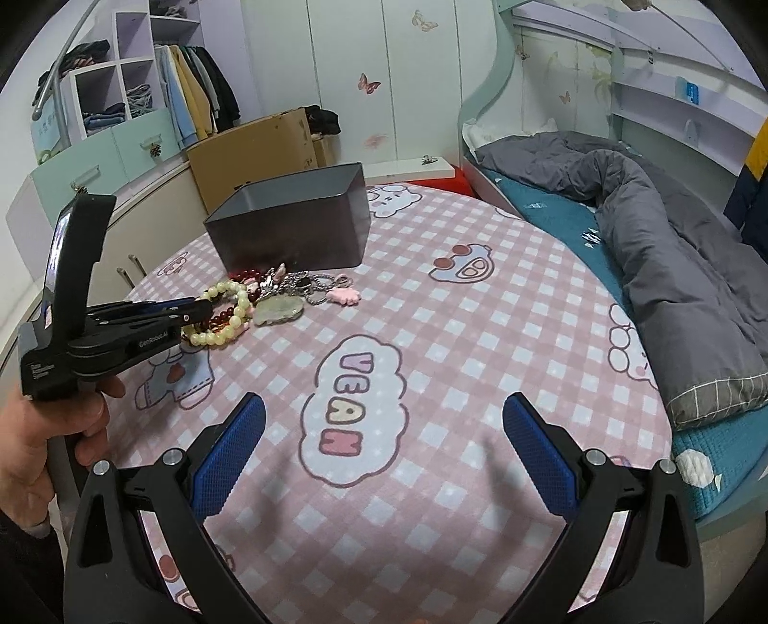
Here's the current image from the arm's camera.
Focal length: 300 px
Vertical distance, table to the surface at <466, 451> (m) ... 0.000
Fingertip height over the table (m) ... 0.030
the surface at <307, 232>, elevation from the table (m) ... 0.039
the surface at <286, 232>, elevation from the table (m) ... 0.041
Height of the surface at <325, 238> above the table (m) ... 0.031
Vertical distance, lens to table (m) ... 0.146
